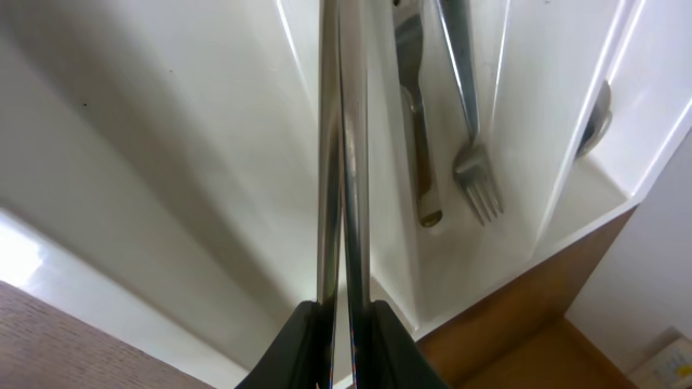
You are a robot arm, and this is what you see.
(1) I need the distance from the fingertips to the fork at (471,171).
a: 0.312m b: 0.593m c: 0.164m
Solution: c
